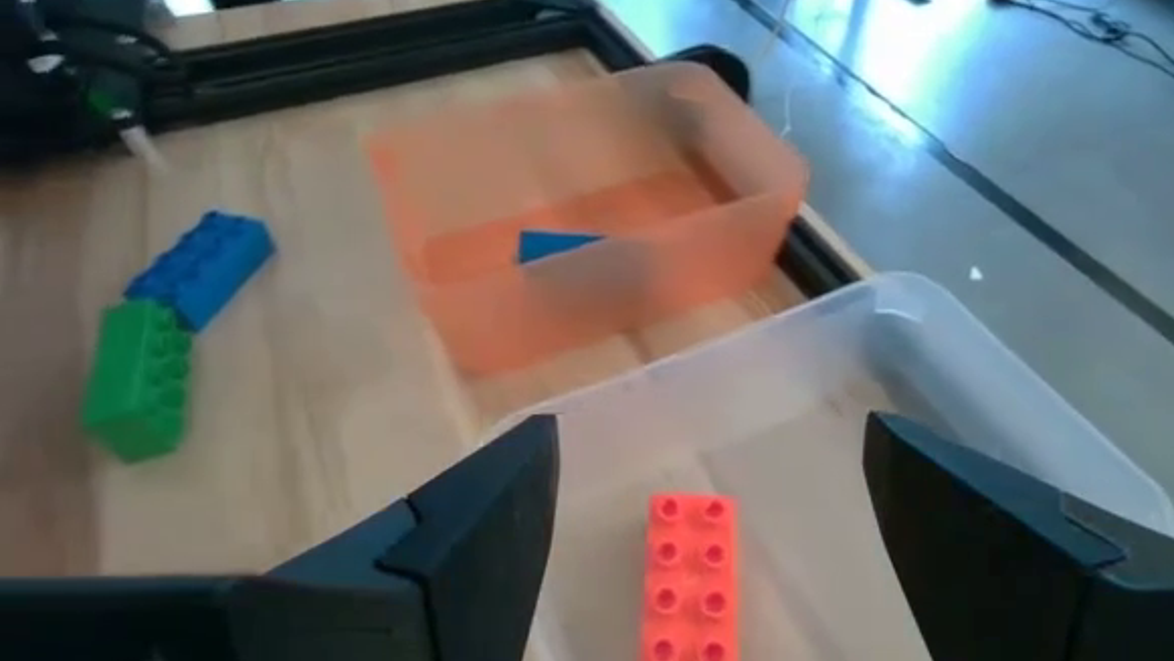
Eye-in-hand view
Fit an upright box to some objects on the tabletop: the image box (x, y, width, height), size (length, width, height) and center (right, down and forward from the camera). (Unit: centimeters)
- green toy brick: [81, 299, 111, 164]; [6.4, 2.6, 3.1]; [-18.5, 2.2, 29.7] cm

